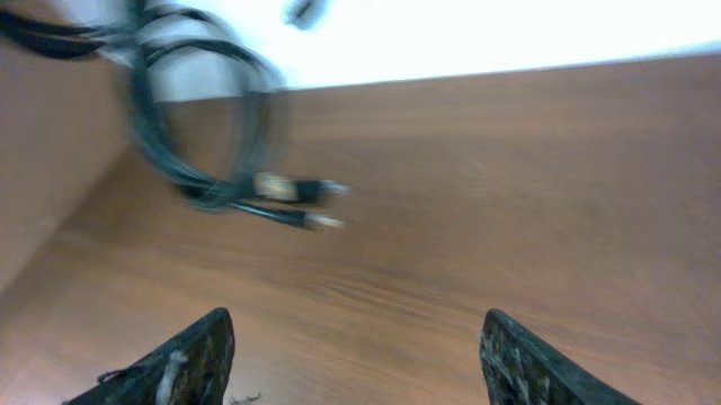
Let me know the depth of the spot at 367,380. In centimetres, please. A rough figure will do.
39 centimetres
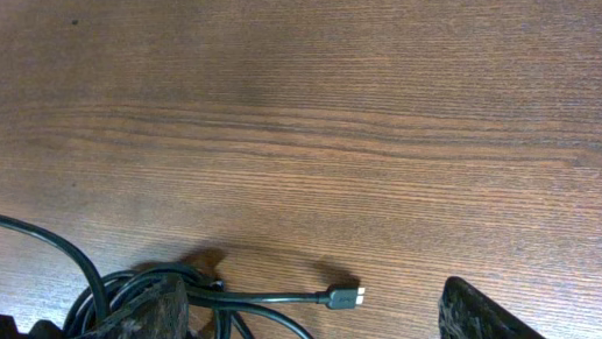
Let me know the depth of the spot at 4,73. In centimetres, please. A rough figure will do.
35 centimetres
